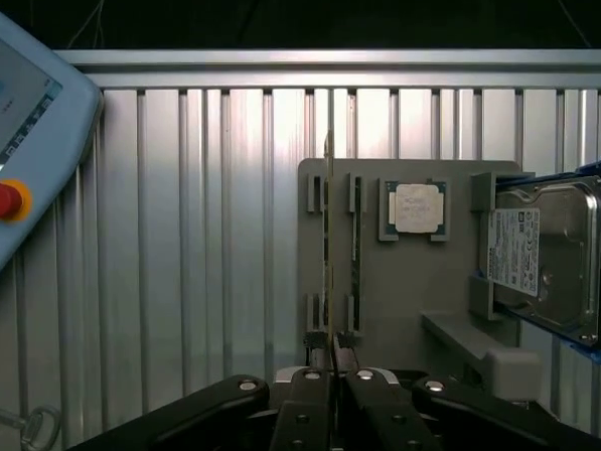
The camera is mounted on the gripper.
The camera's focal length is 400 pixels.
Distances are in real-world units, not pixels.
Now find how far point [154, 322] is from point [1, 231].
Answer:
~15.1 centimetres
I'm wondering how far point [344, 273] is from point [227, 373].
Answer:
~14.8 centimetres
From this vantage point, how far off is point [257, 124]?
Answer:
~37.4 centimetres
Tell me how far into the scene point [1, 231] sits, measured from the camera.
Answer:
~33.4 centimetres
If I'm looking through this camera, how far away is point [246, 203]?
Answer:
~37.4 centimetres
